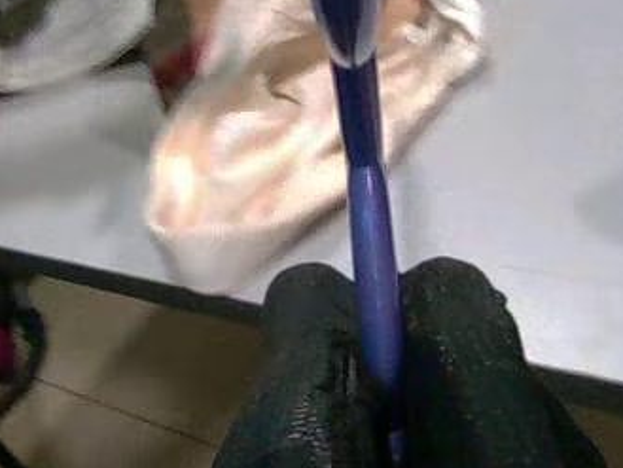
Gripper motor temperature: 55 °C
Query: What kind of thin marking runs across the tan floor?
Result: Line
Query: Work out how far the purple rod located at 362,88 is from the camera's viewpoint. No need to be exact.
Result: It's roughly 9 cm from the lens.
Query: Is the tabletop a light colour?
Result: Yes, the tabletop is a pale whitish grey.
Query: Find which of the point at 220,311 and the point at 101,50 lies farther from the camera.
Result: The point at 101,50, by depth.
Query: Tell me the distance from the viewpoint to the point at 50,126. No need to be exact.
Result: Depth: 50 cm.
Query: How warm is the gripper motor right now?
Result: The gripper motor is at 55 °C.
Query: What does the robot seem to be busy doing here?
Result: Moving a pen-like object
